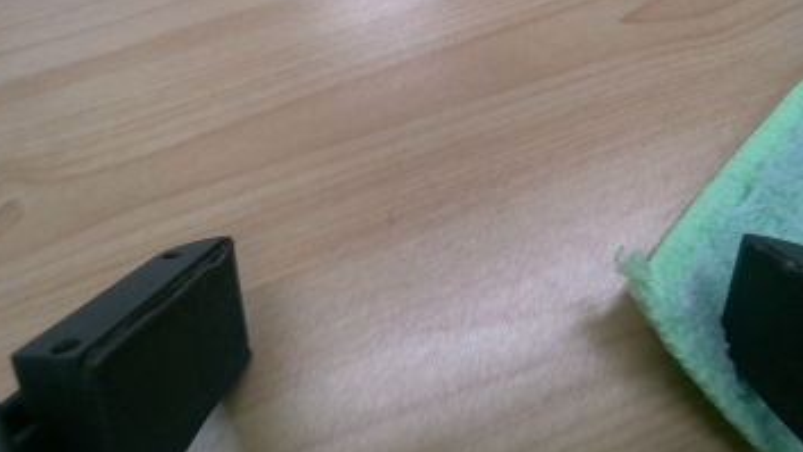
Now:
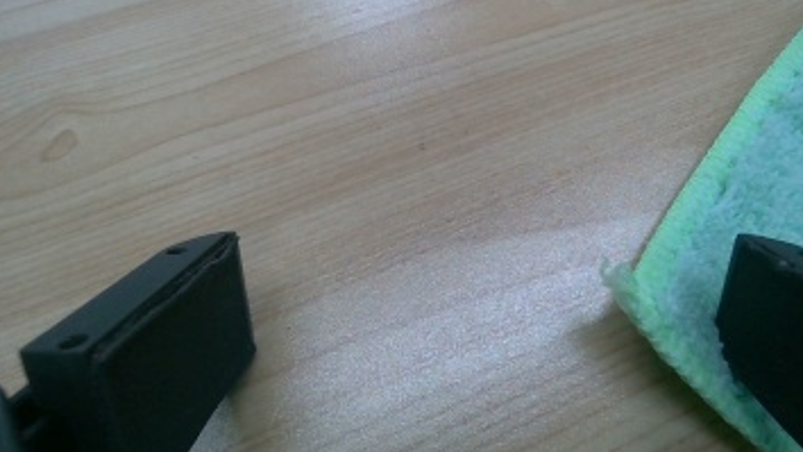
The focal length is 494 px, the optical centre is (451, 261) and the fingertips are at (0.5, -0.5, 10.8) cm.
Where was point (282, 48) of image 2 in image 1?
[247, 107]
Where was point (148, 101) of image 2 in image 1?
[101, 167]
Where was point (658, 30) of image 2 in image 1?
[650, 85]
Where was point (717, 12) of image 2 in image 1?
[714, 64]
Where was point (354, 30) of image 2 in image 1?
[323, 87]
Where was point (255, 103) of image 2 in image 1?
[215, 170]
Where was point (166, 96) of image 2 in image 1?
[120, 162]
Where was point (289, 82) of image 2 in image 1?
[252, 147]
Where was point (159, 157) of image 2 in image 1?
[109, 233]
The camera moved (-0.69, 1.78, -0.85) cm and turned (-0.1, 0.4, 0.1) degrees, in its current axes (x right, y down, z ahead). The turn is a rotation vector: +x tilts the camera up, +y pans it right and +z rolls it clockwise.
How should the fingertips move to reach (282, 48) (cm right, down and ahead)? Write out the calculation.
Match in image 1: (247, 107)
Lens distortion: small
With the camera's turn undone = (247, 107) rotated by (0.1, -0.4, -0.1) degrees = (243, 106)
Disparity in y = 106 - 48 = 58 px
Pixels from centre = 106 - 261 = -155 px
Depth = (focal length * move down - pixels from centre * move ahead) / disparity = (494 * 1.78 - (-155) * (-0.85)) / 58 = (879.32 - 131.75) / 58 = 747.57 / 58 = 12.9 cm
Right of the camera = (x - centre x) * depth / focal length = (282 - 451) * 12.9 / 494 = -4.4 cm
Down from the camera = (y - centre y) * depth / focal length = (48 - 261) * 12.9 / 494 = -5.6 cm
From the fingertips = (right, down, depth) - fingertips = (-4.4, -5.6, 12.9) - (0.5, -0.5, 10.8) = (-4.9, -5.1, 2.1) cm
Between the fingers? no
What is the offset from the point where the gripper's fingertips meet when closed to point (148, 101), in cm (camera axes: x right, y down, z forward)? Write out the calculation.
Match in image 1: (101, 167)
Lens distortion: small
With the camera's turn undone = (101, 167) rotated by (0.1, -0.4, -0.1) degrees = (96, 166)
Disparity in y = 166 - 101 = 65 px
Pixels from centre = 166 - 261 = -95 px
Depth = (focal length * move down - pixels from centre * move ahead) / disparity = (494 * 1.78 - (-95) * (-0.85)) / 65 = (879.32 - 80.75) / 65 = 798.57 / 65 = 12.3 cm
Right of the camera = (x - centre x) * depth / focal length = (148 - 451) * 12.3 / 494 = -7.5 cm
Down from the camera = (y - centre y) * depth / focal length = (101 - 261) * 12.3 / 494 = -4.0 cm
From the fingertips = (right, down, depth) - fingertips = (-7.5, -4.0, 12.3) - (0.5, -0.5, 10.8) = (-8.0, -3.5, 1.5) cm
Between the fingers? no
